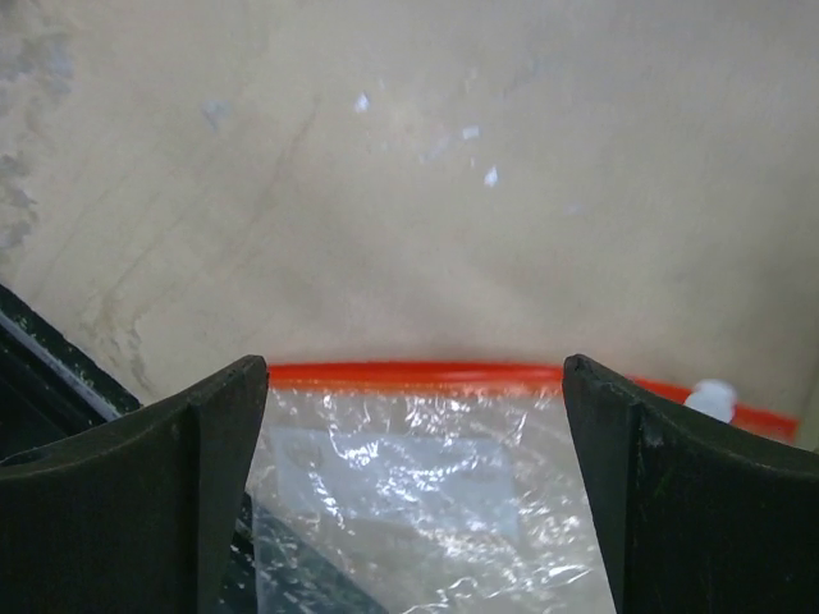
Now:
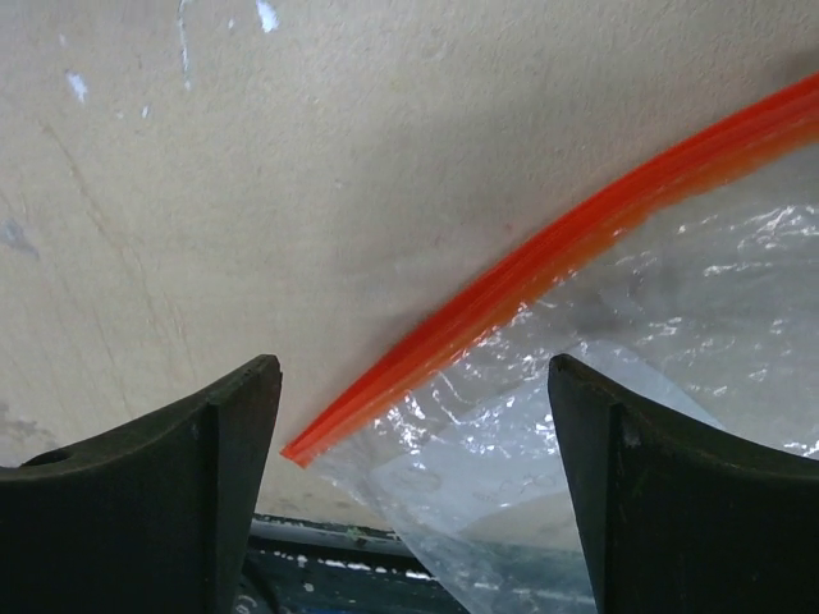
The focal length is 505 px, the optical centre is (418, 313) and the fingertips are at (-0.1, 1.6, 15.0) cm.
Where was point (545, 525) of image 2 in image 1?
[358, 551]
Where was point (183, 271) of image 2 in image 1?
[302, 226]
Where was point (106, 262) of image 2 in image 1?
[258, 177]
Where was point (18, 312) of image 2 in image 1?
[146, 141]
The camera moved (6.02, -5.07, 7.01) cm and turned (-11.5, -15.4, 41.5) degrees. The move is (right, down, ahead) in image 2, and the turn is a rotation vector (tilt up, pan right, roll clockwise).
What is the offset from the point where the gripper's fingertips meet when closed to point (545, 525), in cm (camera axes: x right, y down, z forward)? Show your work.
Match in image 1: (358, 551)
Lens distortion: small
Without the rotation = (358, 551) rotated by (11.5, 15.4, -41.5) degrees = (618, 385)
Parallax in y = 385 − 525 = -140 px
Pixels from centre = 385 − 313 = 72 px
Depth = (focal length × move down − pixels from centre × move ahead) ÷ parallax = (505 × (-5.07) − 72 × 7.01) ÷ (-140) = (-2560.35 − 504.72) ÷ (-140) = -3065.07 ÷ (-140) = 21.9 cm
Right of the camera = (x − centre x) × depth ÷ focal length = (545 − 418) × 21.9 ÷ 505 = 5.5 cm
Down from the camera = (y − centre y) × depth ÷ focal length = (525 − 313) × 21.9 ÷ 505 = 9.2 cm
Offset = (right, down, depth) − fingertips = (5.5, 9.2, 21.9) − (-0.1, 1.6, 15.0) = (5.6, 7.6, 6.9) cm
If I closed now, would that point be between the fingertips? no
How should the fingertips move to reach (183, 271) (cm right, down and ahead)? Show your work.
Match in image 1: (302, 226)
Lens distortion: small
Without the rotation = (302, 226) rotated by (11.5, 15.4, -41.5) degrees = (363, 185)
Parallax in x = 363 − 183 = 180 px
Pixels from centre = 363 − 418 = -55 px
Depth = (focal length × move right − pixels from centre × move ahead) ÷ parallax = (505 × 6.02 − (-55) × 7.01) ÷ 180 = (3040.1 − (-385.55)) ÷ 180 = 3425.65 ÷ 180 = 19.0 cm
Right of the camera = (x − centre x) × depth ÷ focal length = (183 − 418) × 19.0 ÷ 505 = -8.8 cm
Down from the camera = (y − centre y) × depth ÷ focal length = (271 − 313) × 19.0 ÷ 505 = -1.6 cm
Offset = (right, down, depth) − fingertips = (-8.8, -1.6, 19.0) − (-0.1, 1.6, 15.0) = (-8.7, -3.2, 4.0) cm
If I closed now, would that point be between the fingertips? no
